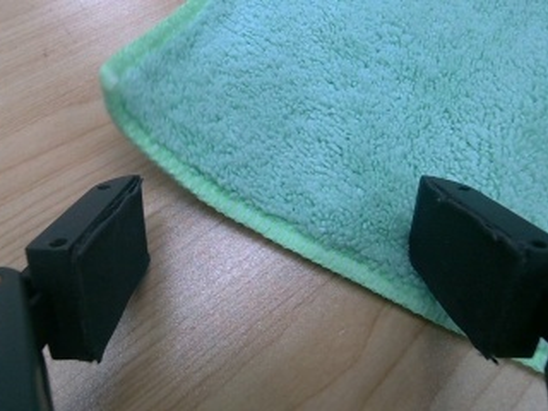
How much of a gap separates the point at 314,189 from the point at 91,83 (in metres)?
0.085

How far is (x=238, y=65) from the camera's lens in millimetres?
111

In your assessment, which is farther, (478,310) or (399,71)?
(399,71)

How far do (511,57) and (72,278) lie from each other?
14.3 centimetres

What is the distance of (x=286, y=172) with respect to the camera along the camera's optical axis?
3.90 inches

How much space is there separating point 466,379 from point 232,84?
0.327ft

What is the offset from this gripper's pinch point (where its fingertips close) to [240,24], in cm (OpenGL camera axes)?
(-1.5, 6.1, -0.9)

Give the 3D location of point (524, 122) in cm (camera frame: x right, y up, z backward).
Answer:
(7.3, 2.4, -11.2)

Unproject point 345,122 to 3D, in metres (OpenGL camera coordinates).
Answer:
(0.020, 0.023, -0.106)

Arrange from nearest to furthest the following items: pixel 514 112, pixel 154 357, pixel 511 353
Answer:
1. pixel 511 353
2. pixel 154 357
3. pixel 514 112

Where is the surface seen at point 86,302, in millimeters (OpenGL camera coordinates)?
(-33, -17, -63)

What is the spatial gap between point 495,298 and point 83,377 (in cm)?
9.3

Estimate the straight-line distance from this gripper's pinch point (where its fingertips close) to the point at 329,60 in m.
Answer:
0.049

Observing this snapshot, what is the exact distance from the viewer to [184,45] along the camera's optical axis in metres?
0.114

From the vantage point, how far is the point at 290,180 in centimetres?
9.8

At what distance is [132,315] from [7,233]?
0.145ft

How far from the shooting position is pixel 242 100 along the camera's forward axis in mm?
106

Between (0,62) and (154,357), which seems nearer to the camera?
(154,357)

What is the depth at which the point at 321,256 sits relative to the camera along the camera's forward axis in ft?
0.330

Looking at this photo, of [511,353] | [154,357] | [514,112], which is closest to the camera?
[511,353]

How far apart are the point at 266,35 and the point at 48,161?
0.259 feet

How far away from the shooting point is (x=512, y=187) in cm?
10.3

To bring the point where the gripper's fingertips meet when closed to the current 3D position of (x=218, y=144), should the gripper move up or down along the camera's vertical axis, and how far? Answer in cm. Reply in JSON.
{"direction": "up", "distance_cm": 1.8}

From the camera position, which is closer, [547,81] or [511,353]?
[511,353]

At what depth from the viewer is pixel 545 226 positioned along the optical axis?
3.90 inches

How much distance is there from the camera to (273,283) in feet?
0.330

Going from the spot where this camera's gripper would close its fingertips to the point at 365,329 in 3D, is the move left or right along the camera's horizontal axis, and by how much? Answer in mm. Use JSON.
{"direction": "right", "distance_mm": 19}
